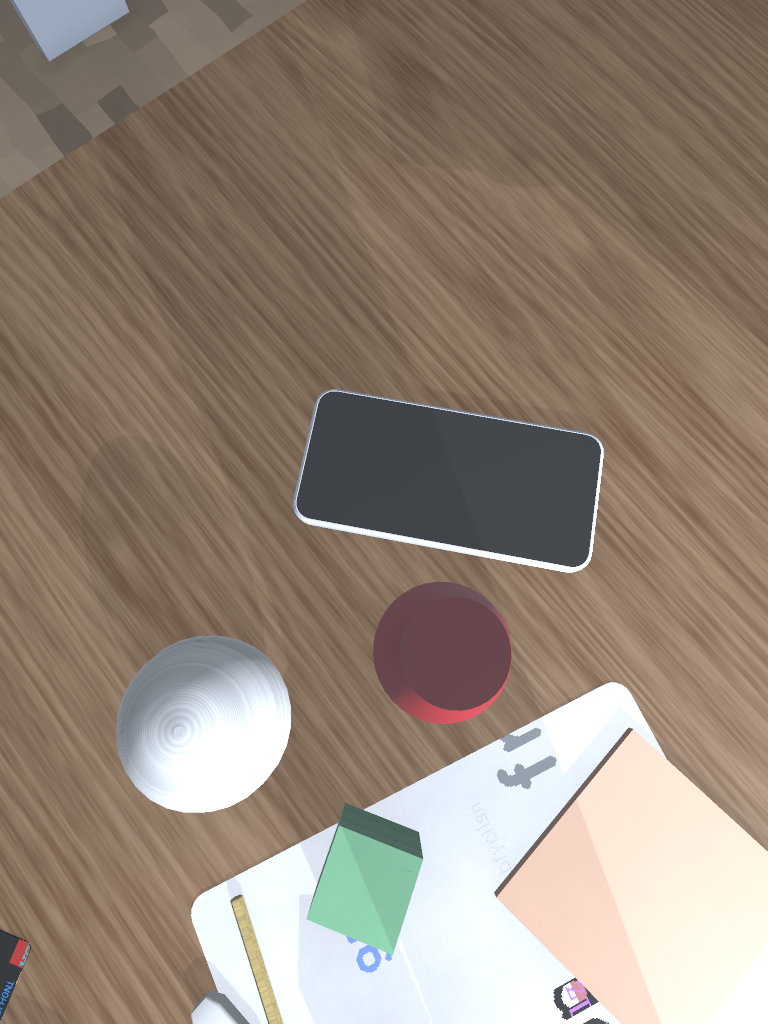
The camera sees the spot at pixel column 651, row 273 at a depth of 340 millimeters.
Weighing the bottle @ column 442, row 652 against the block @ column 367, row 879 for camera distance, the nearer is the bottle.
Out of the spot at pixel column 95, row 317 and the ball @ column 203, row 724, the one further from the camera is the spot at pixel column 95, row 317.
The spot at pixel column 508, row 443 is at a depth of 310 millimeters.
